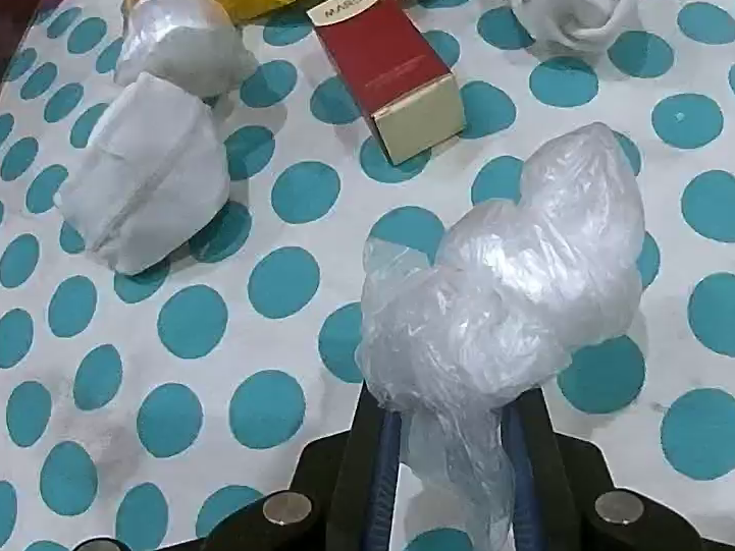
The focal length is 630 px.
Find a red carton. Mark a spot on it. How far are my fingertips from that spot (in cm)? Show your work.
Where the fingertips would meet: pixel (454, 401), depth ≈ 12.9 cm
Red carton: pixel (395, 75), depth ≈ 18.7 cm
Ahead = object depth - fingertip depth = 18.7 - 12.9 = 5.8 cm
Right of the fingertips ≈ -1.8 cm
Down from the fingertips ≈ -8.3 cm
Total distance = √(ahead² + right² + down²) = √(5.8² + (-1.8)² + (-8.3)²) = 10.3 cm
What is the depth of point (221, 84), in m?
0.216
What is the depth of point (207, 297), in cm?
19.0
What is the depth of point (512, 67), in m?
0.219
